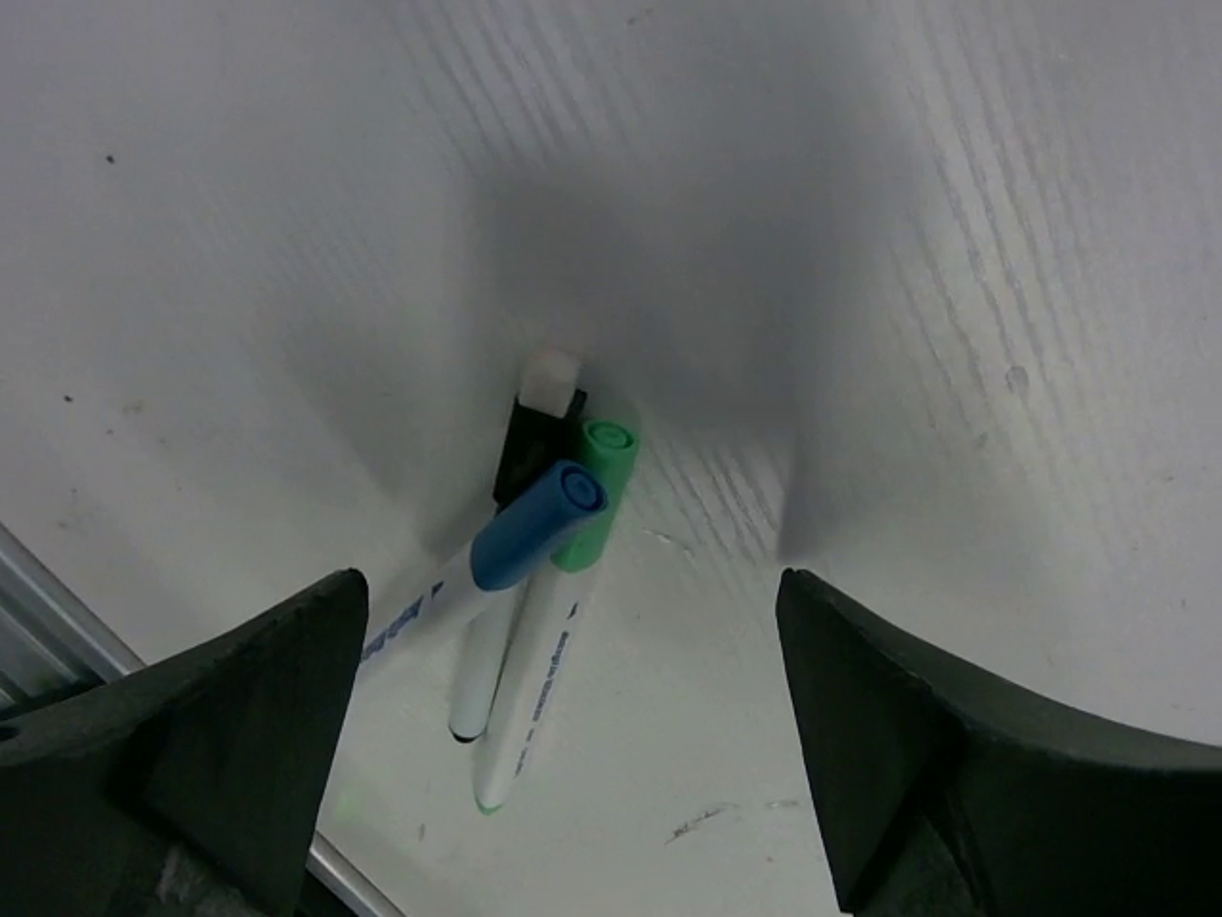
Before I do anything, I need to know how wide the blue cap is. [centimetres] 1.1 cm
